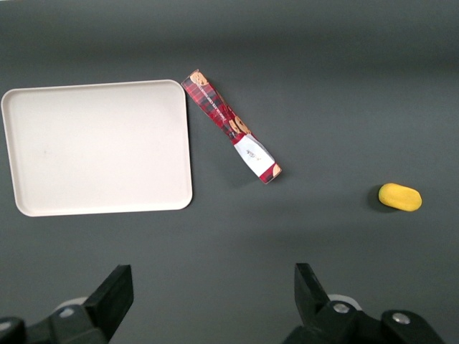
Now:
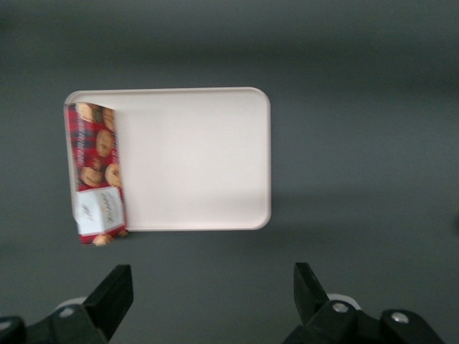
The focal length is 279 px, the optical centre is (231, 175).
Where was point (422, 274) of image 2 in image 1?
[287, 231]
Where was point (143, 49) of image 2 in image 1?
[33, 44]
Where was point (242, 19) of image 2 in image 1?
[115, 16]
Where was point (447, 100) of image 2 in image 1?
[294, 79]
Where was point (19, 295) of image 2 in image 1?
out of view
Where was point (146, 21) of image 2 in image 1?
[34, 20]
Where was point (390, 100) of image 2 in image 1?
[245, 80]
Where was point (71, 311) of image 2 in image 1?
on the gripper
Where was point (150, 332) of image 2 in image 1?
[57, 289]
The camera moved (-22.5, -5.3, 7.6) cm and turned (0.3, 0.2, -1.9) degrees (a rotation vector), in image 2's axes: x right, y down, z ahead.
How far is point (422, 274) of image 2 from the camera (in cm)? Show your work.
In image 1: (287, 231)
Lens distortion: small
Corrected for the turn = (287, 231) rotated by (-0.3, -0.2, 1.9) degrees = (284, 234)
Parallax in x = 284 - 422 = -138 px
Pixels from centre = 284 - 231 = 53 px
Depth = (focal length · move right - pixels from centre · move ahead) / parallax = (279 · (-22.5) - 53 · 7.6) / (-138) = (-6277.5 - 402.8) / (-138) = -6680.3 / (-138) = 48.4 cm
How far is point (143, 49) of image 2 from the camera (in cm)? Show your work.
In image 1: (33, 44)
Lens distortion: small
Corrected for the turn = (33, 44) rotated by (-0.3, -0.2, 1.9) degrees = (36, 39)
Parallax in x = 36 - 143 = -107 px
Pixels from centre = 36 - 231 = -195 px
Depth = (focal length · move right - pixels from centre · move ahead) / parallax = (279 · (-22.5) - (-195) · 7.6) / (-107) = (-6277.5 - (-1482)) / (-107) = -4795.5 / (-107) = 44.8 cm
